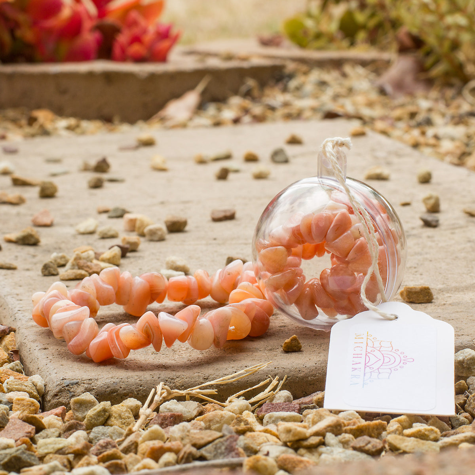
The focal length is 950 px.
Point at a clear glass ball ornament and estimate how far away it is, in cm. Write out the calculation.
Pixel: (326, 247)
Endpoints: (295, 320), (356, 181)
Apparent span = √((356 − 295)² + (320 − 181)²) = 152 px
Actual span ≈ 5.0 cm
Depth = focal length × actual span ÷ apparent span = 950 × 5.0 ÷ 152 = 31.2 cm
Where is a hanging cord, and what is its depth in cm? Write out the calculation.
Pixel: (363, 219)
Endpoints: (333, 138), (387, 319)
Apparent span = √((387 − 333)² + (319 − 138)²) = 189 px
Actual span ≈ 5.9 cm
Depth = focal length × actual span ÷ apparent span = 950 × 5.9 ÷ 189 = 29.7 cm
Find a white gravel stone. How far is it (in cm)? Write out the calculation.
Pixel: (282, 417)
Endpoints: (263, 418), (301, 416)
Apparent span = √((301 − 263)² + (418 − 416)²) = 38 px
Actual span ≈ 1.2 cm
Depth = focal length × actual span ÷ apparent span = 950 × 1.2 ÷ 38 = 30.0 cm
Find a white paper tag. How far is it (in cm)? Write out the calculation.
Pixel: (391, 363)
Endpoints: (328, 363), (453, 364)
Apparent span = √((453 − 328)² + (364 − 363)²) = 125 px
Actual span ≈ 3.7 cm
Depth = focal length × actual span ÷ apparent span = 950 × 3.7 ÷ 125 = 28.1 cm
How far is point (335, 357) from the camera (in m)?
0.292
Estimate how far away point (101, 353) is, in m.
0.311
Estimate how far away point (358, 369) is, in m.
0.286
